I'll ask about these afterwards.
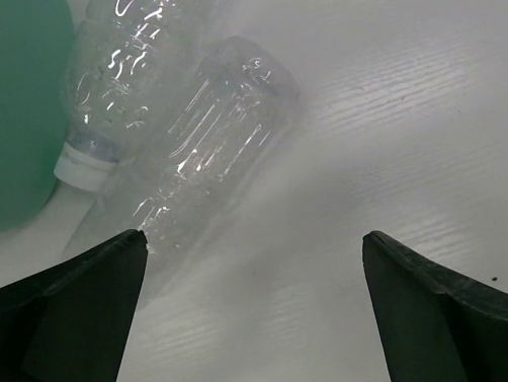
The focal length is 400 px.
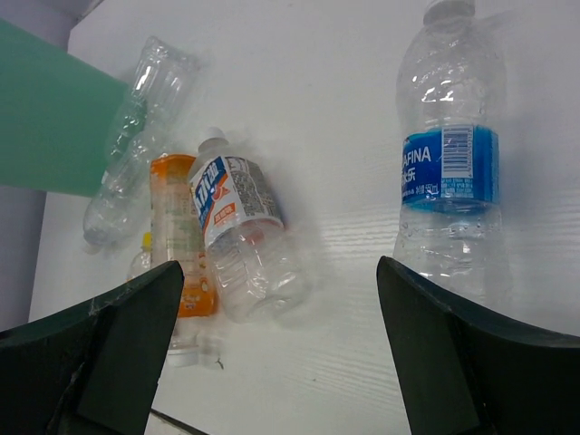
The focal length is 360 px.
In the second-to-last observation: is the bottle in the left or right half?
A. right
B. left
B. left
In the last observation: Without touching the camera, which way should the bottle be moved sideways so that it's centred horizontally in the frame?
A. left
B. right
A. left
